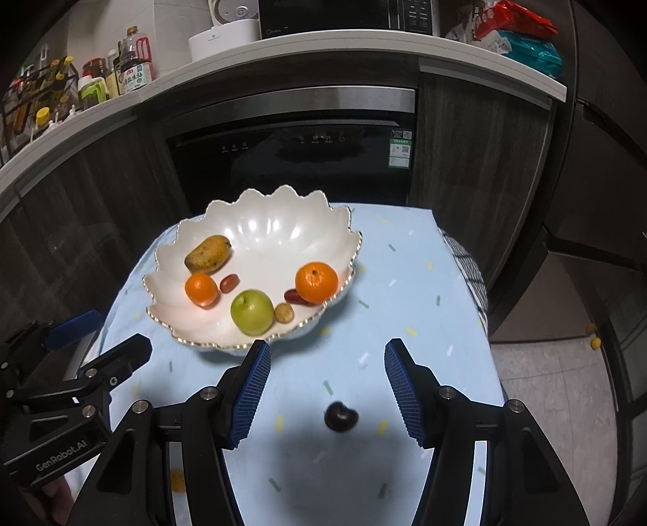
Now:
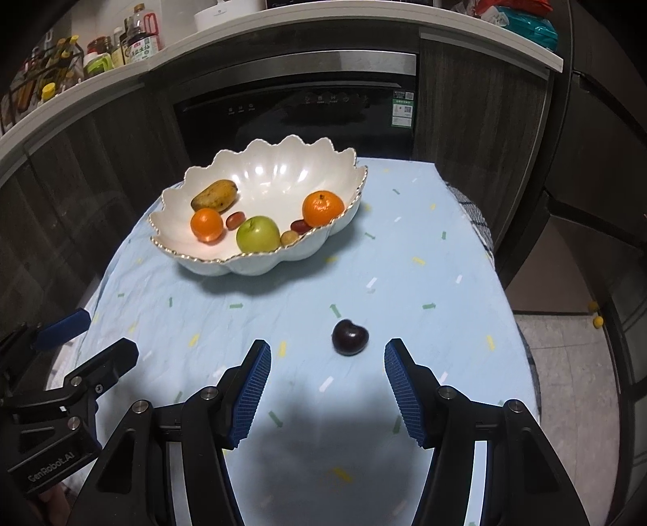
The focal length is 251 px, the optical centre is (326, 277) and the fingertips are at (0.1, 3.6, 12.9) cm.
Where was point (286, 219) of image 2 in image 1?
[280, 287]
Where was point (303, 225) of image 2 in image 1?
[296, 295]
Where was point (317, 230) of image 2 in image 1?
[311, 315]
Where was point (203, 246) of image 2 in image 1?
[199, 310]
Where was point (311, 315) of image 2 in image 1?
[304, 391]
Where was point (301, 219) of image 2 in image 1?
[294, 288]
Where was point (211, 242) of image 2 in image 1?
[206, 307]
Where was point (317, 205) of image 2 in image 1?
[310, 281]
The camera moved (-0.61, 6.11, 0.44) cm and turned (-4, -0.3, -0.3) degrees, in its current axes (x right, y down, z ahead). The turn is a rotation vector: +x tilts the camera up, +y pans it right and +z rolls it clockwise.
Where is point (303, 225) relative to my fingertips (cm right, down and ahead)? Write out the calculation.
In image 1: (296, 295)
Lens distortion: small
Corrected for the turn = (296, 295) rotated by (4, 0.3, 0.3) degrees = (297, 277)
Shift in y = 277 - 225 = 52 px
Pixels from centre = 277 - 277 = 0 px
Depth = (focal length * move down - pixels from centre * move ahead) / shift = (251 * 6.11 - 0 * 0.44) / 52 = (1533.61 - 0) / 52 = 1533.61 / 52 = 29.5 cm
Right of the camera = (x - centre x) * depth / focal length = (303 - 326) * 29.5 / 251 = -2.7 cm
Down from the camera = (y - centre y) * depth / focal length = (225 - 277) * 29.5 / 251 = -6.1 cm
From the fingertips = (right, down, depth) - fingertips = (-2.7, -6.1, 29.5) - (0.1, 3.6, 12.9) = (-2.8, -9.7, 16.6) cm
If I closed now, would that point be between the fingertips? no
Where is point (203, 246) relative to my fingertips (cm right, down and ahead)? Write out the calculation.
In image 1: (199, 310)
Lens distortion: too large to triangulate
Estimated depth ~ 29.3 cm
Right of the camera ~ -15.8 cm
Down from the camera ~ -4.0 cm
From the fingertips = (right, down, depth) - fingertips = (-15.8, -4.0, 29.3) - (0.1, 3.6, 12.9) = (-15.9, -7.6, 16.4) cm
If I closed now, would that point be between the fingertips? no
